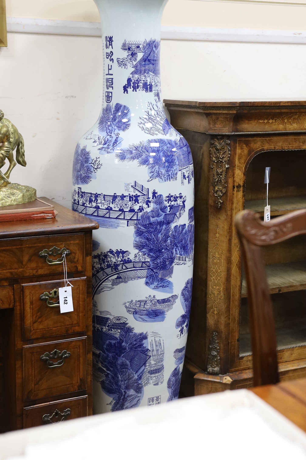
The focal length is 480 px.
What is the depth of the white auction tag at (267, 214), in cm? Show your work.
Edges: (267, 205), (266, 221)
Real span ≈ 6.7 cm
Span in the image = √((267 - 266)² + (221 - 205)²) = 16 px
Distance = focal length × real span / span in the image = 480 × 6.7 / 16 = 201.0 cm
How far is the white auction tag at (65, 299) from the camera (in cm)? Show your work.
Edges: (65, 286), (67, 312)
Real span ≈ 7.8 cm
Span in the image = √((67 - 65)² + (312 - 286)²) = 26 px
Distance = focal length × real span / span in the image = 480 × 7.8 / 26 = 144.0 cm
